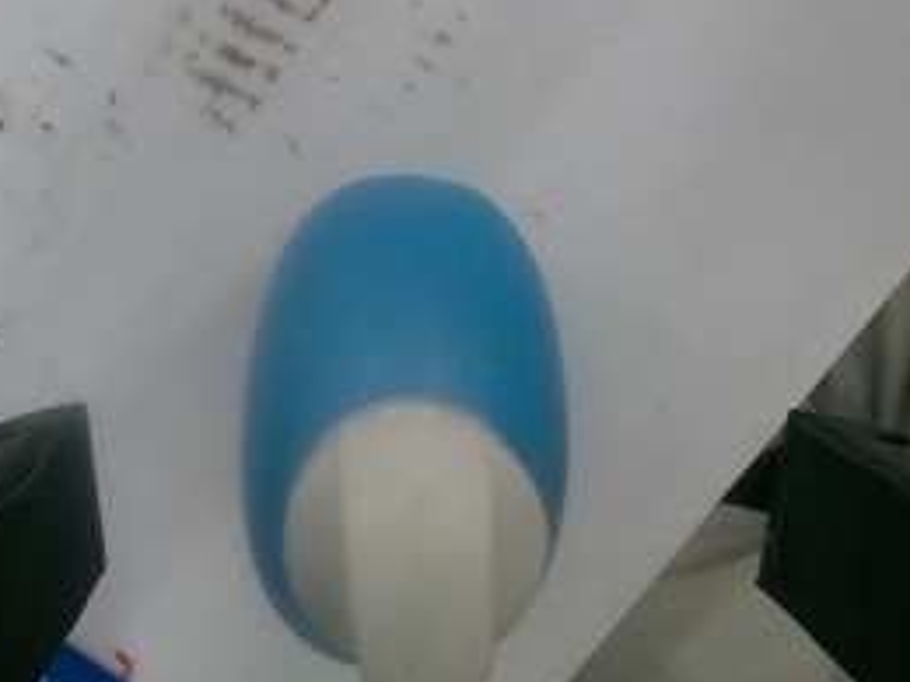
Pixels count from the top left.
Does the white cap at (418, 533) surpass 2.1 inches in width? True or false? False.
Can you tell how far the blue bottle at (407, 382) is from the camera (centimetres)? 10.2 centimetres.
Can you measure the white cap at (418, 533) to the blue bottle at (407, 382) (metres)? 0.023 metres.
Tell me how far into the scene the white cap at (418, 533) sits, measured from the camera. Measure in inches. 3.4 inches.
